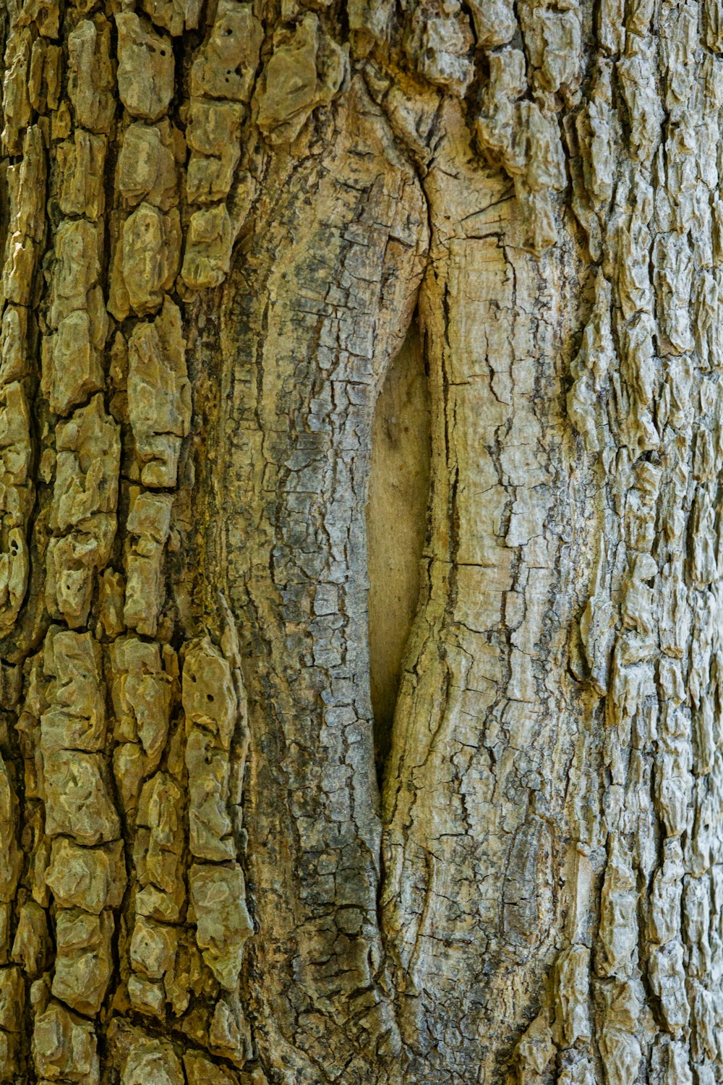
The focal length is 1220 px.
How long is the vertical crevice in bark, measured along its longest visible side? Answer in cm. Digits only. -> 20.0
How much jaw opening does the vertical crevice in bark require? Answer in cm. Digits only. -> 2.5
